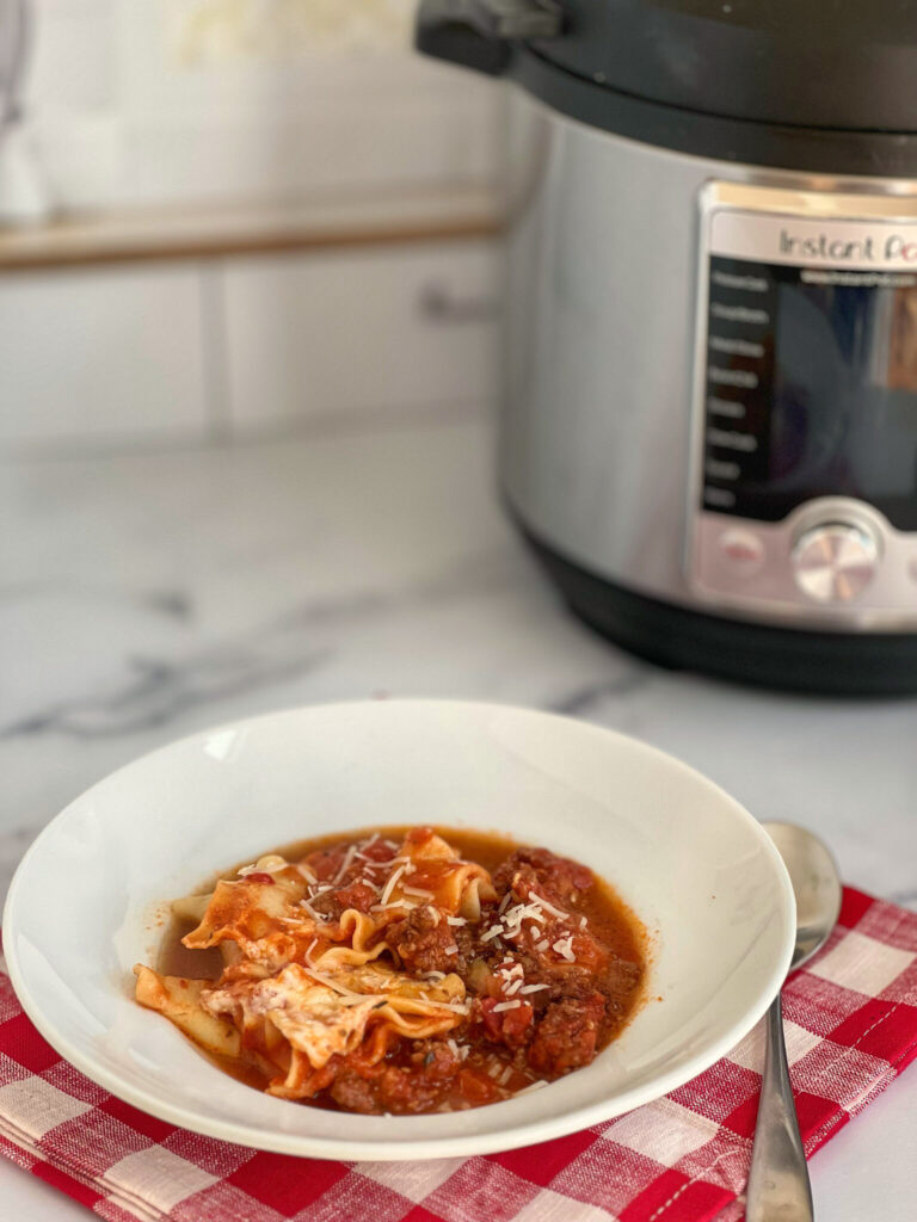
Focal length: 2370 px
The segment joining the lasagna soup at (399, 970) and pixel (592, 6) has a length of 325 millimetres.
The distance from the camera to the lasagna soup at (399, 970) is 692 millimetres.
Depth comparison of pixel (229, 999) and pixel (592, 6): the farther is pixel (592, 6).
